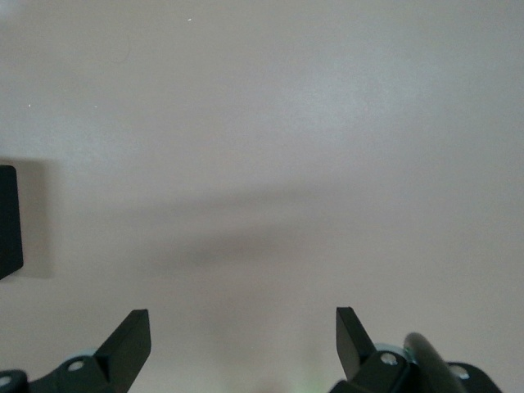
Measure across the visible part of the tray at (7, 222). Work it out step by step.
Physical size: about 21.9 cm
Edges: (11, 165), (11, 273)
Apparent size = 273 - 165 = 108 px
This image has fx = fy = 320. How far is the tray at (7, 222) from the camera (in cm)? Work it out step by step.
Distance = focal length * physical size / apparent size = 320 * 21.9 / 108 = 64.9 cm
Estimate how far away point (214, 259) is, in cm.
63.0
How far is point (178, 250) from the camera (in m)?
0.635
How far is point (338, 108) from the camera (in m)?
0.556
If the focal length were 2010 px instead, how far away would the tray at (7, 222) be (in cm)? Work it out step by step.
Distance = focal length * physical size / apparent size = 2010 * 21.9 / 108 = 407.6 cm
